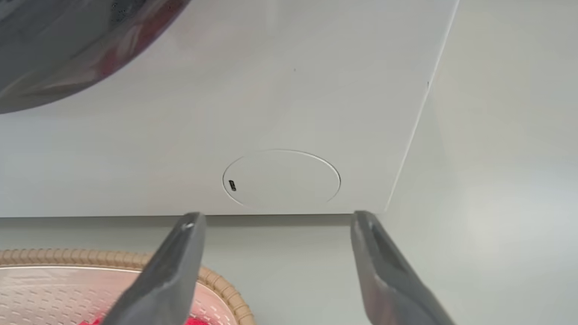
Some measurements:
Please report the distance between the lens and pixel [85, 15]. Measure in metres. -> approximately 0.202 m
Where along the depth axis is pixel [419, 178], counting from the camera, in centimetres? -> approximately 48.8 cm
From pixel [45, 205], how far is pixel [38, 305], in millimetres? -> approximately 133 mm
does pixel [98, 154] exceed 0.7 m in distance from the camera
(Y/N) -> N
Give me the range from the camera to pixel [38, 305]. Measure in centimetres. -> approximately 29.2 cm
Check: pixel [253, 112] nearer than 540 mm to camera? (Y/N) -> Y
